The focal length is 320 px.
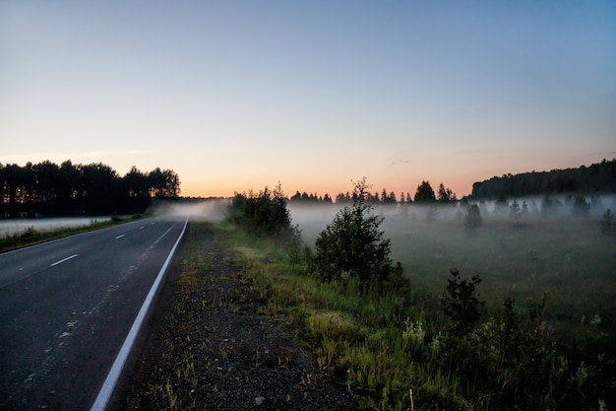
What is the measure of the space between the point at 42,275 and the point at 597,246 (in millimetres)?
29314

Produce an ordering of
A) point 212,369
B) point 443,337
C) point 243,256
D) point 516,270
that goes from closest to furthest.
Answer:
point 212,369
point 443,337
point 243,256
point 516,270

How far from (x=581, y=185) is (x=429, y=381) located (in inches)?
1807

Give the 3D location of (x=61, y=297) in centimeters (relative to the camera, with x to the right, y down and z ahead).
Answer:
(-578, 215, 754)

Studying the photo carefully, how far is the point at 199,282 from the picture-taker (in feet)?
30.2

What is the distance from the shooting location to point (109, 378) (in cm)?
394

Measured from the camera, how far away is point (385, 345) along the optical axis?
200 inches

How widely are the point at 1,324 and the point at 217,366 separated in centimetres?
458

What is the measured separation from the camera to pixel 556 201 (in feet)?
114

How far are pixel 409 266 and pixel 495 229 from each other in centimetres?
1676

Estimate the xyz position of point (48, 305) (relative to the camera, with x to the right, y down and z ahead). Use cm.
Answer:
(-560, 215, 693)

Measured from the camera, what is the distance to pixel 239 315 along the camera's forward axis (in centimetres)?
647

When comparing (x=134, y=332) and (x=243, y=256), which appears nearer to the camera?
(x=134, y=332)

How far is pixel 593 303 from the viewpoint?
11.8 m

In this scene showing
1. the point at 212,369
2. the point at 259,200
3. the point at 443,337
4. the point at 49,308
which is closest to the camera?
the point at 212,369

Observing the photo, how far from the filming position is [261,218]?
2264cm

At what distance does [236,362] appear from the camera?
447 cm

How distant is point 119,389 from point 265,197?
1960cm

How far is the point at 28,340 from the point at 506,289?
15754 millimetres

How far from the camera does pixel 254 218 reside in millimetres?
23500

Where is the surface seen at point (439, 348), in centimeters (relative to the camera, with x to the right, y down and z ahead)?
(209, 227, 511)

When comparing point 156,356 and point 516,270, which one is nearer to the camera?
point 156,356

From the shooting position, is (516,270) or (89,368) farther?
(516,270)
